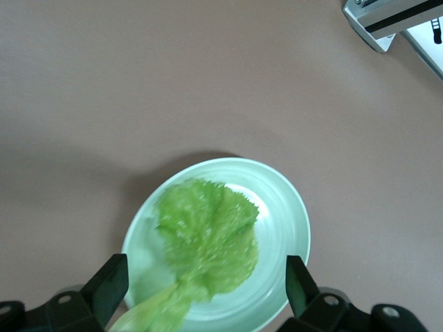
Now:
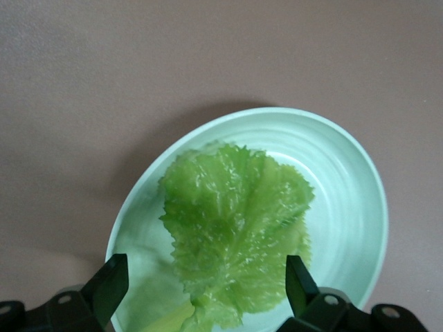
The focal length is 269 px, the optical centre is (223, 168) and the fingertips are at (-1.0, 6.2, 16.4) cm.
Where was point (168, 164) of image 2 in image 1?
[160, 194]
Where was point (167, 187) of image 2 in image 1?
[159, 209]
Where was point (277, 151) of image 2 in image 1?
[233, 182]
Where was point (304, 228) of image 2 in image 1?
[253, 234]
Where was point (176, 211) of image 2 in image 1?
[166, 223]
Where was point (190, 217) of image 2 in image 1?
[174, 227]
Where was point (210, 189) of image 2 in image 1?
[187, 209]
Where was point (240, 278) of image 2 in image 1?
[209, 268]
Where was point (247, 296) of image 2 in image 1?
[214, 281]
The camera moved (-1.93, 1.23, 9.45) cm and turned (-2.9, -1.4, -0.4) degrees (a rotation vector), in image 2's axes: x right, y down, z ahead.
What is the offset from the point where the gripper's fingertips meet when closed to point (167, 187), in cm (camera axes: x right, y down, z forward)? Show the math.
Match in image 1: (159, 209)
Lens distortion: small
With the camera's turn undone = (159, 209) rotated by (2.9, 1.4, 0.4) degrees = (166, 195)
Parallax in y = 195 - 187 = 8 px, too small to triangulate
Depth by eye ≈ 15.9 cm
Right of the camera = (x - centre x) × depth / focal length = (167 - 223) × 15.9 / 269 = -3.3 cm
Down from the camera = (y - centre y) × depth / focal length = (187 - 168) × 15.9 / 269 = 1.1 cm
Offset = (right, down, depth) - fingertips = (-3.3, 1.1, 15.9) - (-1.0, 6.2, 16.4) = (-2.3, -5.1, -0.5) cm
Is that point where the fingertips would close? no
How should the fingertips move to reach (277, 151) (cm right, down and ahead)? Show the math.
Match in image 1: (233, 182)
Lens distortion: small
With the camera's turn undone = (233, 182) rotated by (2.9, 1.4, 0.4) degrees = (240, 168)
Parallax in x = 240 - 277 = -37 px
Pixels from centre = 240 - 223 = 17 px
Depth = (focal length × move right - pixels from centre × move ahead) / parallax = (269 × (-1.93) - 17 × 9.45) / (-37) = (-519.17 - 160.65) / (-37) = -679.82 / (-37) = 18.4 cm
Right of the camera = (x - centre x) × depth / focal length = (277 - 223) × 18.4 / 269 = 3.7 cm
Down from the camera = (y - centre y) × depth / focal length = (151 - 168) × 18.4 / 269 = -1.2 cm
Offset = (right, down, depth) - fingertips = (3.7, -1.2, 18.4) - (-1.0, 6.2, 16.4) = (4.7, -7.4, 2.0) cm
Is that point where the fingertips would close? no
